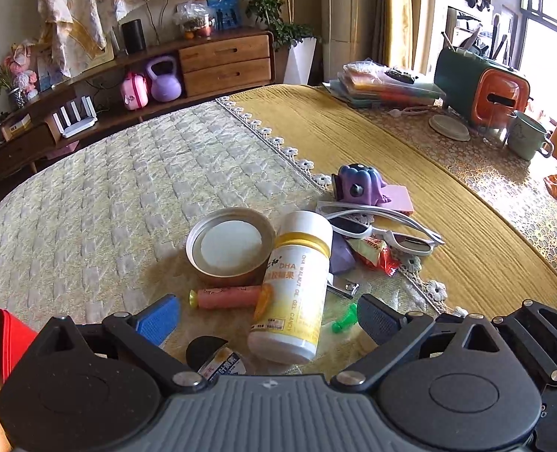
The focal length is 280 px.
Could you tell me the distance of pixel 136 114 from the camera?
4.250 ft

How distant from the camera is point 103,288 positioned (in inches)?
8.77

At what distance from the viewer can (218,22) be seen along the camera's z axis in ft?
4.420

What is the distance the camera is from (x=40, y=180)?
34.2 centimetres

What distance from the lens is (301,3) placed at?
1301mm

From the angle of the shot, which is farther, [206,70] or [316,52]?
[316,52]

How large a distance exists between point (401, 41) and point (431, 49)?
0.251m

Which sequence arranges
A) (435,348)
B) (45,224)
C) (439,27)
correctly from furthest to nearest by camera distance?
1. (439,27)
2. (45,224)
3. (435,348)

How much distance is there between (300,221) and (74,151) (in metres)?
1.860

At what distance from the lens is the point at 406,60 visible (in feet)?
4.250

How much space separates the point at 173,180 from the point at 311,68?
165.2cm

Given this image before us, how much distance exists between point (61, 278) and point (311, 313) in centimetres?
25.9

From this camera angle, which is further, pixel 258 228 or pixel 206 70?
pixel 206 70

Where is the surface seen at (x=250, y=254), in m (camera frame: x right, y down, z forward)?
(-0.022, 0.023, 0.222)

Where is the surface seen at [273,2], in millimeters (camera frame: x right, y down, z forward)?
(-16, -1308, 1242)

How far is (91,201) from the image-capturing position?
1.020ft

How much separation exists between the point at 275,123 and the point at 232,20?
1.496 metres

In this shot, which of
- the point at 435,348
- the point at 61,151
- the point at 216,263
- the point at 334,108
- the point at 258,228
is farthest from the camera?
the point at 61,151

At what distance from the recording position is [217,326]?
0.657 feet

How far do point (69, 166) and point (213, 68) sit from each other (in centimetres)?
119.2

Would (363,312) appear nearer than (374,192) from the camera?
Yes

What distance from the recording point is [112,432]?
3.6 centimetres

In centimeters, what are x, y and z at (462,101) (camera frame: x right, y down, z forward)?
(35.5, -24.1, 41.1)
